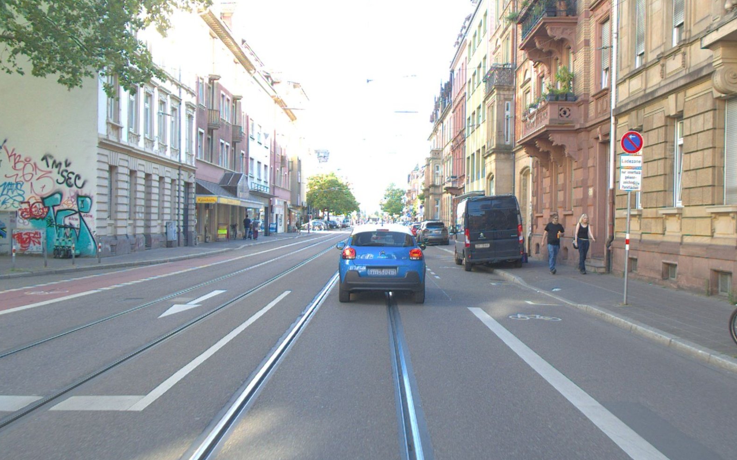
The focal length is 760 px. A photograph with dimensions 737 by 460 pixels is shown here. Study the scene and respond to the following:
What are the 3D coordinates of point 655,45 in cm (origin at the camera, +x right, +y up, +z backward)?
(738, 453, -1916)

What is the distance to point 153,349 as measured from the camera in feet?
29.9

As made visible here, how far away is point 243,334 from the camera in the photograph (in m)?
10.3

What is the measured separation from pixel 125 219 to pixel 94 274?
31.7 feet

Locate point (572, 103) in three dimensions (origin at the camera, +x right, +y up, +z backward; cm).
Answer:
(698, 415, -2566)

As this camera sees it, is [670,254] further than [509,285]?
No

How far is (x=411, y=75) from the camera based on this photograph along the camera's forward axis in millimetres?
22845

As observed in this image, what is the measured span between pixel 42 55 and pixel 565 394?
2222 cm

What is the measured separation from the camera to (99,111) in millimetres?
29468

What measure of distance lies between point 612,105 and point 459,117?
4454 centimetres

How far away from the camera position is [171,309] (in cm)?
1337

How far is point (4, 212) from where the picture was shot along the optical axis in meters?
29.5

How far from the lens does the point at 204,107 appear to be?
47194mm

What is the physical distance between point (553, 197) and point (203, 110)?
25674 millimetres

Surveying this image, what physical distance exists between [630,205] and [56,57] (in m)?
18.8

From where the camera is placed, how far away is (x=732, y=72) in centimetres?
1284

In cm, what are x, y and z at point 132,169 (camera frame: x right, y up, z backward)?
(-1044, 256, -3371)

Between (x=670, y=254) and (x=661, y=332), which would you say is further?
(x=670, y=254)

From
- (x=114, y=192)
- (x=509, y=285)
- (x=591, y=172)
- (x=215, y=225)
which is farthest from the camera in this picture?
(x=215, y=225)

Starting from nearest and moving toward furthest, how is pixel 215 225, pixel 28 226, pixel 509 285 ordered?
pixel 509 285 < pixel 28 226 < pixel 215 225

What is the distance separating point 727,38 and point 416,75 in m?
11.3

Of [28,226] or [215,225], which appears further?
[215,225]

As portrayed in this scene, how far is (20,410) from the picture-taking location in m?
6.28
